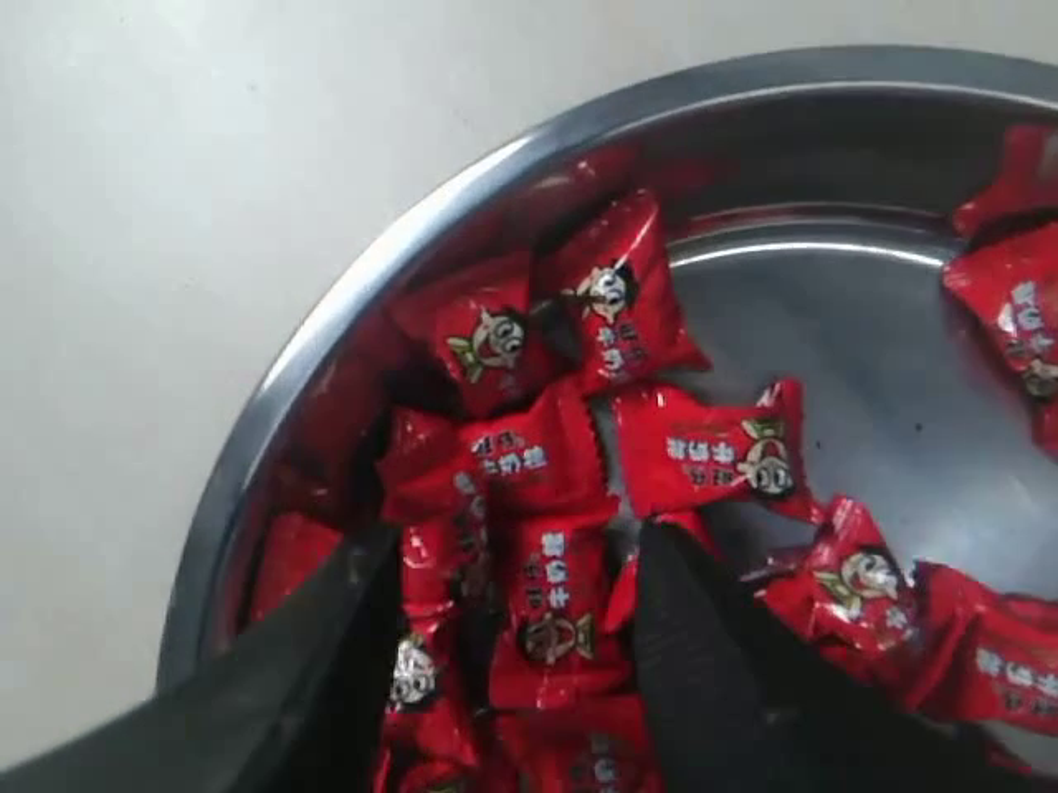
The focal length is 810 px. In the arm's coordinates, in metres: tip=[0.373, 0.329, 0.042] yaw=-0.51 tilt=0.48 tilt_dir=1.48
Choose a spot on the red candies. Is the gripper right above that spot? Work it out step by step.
Red candies: at (556, 603)
Spot straight below the gripper: (557, 542)
Error right in the picture ≈ 0.000 m
Error up in the picture ≈ -0.012 m
Picture right, in the arm's axes = (cos(yaw), sin(yaw)) = (cos(-0.51), sin(-0.51)) = (0.873, -0.488)
Picture up, in the arm's axes = (-sin(yaw), cos(yaw)) = (0.488, 0.873)
Move = error right × picture right + error up × picture up = 0.000 × (0.873, -0.488) + (-0.012) × (0.488, 0.873) = (-0.006, -0.010) m
Target = tip + move = (0.373, 0.329) + (-0.006, -0.010) = (0.367, 0.319) m
Length of the move = √((-0.006)² + (-0.010)²) = 0.012 m
Lined up (within 0.02 m)? 0.012 < 0.02, so yes
